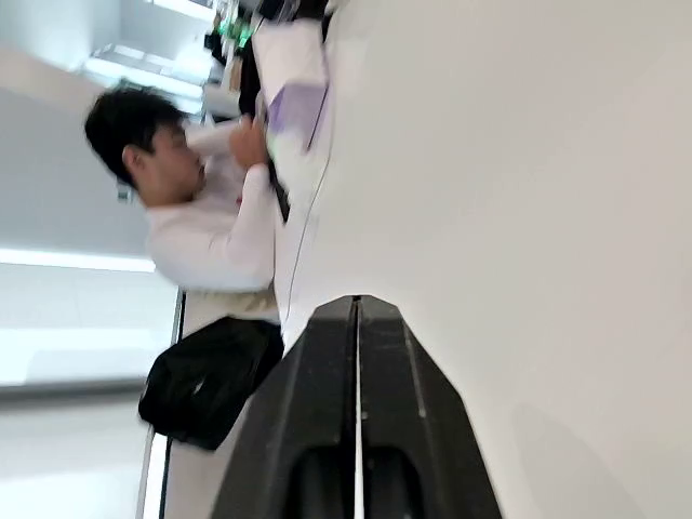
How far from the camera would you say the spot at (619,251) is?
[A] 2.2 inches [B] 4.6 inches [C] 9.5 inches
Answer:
[B] 4.6 inches
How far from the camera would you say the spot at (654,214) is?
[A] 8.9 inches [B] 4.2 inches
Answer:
[B] 4.2 inches
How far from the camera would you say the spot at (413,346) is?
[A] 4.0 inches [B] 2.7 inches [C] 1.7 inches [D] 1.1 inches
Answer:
[B] 2.7 inches
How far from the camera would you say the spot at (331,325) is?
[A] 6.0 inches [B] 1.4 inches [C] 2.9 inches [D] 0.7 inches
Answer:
[C] 2.9 inches
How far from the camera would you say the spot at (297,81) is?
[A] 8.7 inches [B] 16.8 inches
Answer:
[B] 16.8 inches
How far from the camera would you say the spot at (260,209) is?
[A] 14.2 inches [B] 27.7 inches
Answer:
[B] 27.7 inches
